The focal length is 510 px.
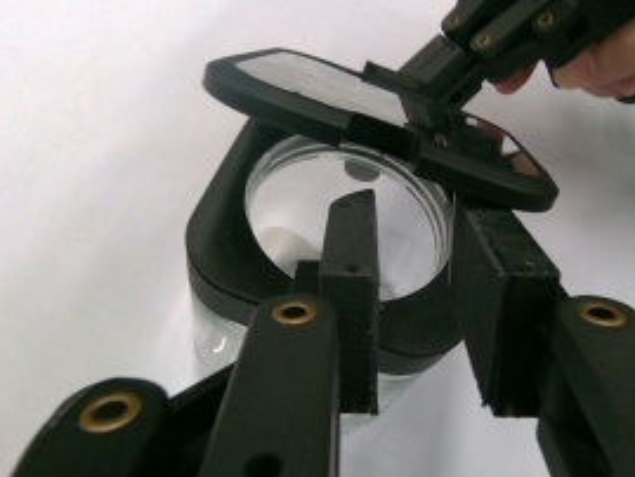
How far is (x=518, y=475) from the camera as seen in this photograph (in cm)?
18.4

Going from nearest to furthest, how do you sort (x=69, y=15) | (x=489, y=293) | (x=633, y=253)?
(x=489, y=293) < (x=633, y=253) < (x=69, y=15)

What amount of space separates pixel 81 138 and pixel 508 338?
0.22 m

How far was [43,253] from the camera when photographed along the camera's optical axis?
0.20m

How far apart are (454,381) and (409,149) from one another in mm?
119

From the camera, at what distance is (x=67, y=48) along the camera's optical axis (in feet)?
0.88

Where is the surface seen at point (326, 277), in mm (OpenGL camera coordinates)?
(2, -6, -79)

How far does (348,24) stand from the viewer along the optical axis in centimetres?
32.0

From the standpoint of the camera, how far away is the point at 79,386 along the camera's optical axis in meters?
0.18

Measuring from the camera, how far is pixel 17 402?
175 millimetres

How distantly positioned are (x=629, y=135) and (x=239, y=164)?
28.3 cm

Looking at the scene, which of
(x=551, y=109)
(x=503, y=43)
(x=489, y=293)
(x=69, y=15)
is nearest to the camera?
(x=489, y=293)

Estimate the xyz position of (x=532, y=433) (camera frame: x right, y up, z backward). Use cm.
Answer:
(8.3, -7.6, -19.3)

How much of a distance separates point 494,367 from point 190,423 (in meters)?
0.05

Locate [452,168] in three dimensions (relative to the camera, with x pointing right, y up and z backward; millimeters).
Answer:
(30, 16, -112)

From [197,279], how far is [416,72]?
4.76 inches

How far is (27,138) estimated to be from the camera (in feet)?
0.76

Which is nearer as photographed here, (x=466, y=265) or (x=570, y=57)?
(x=466, y=265)

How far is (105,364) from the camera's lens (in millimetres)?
185

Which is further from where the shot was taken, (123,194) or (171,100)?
(171,100)

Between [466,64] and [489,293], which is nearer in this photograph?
[489,293]

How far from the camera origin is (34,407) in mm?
174

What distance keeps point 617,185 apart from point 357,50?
0.567ft
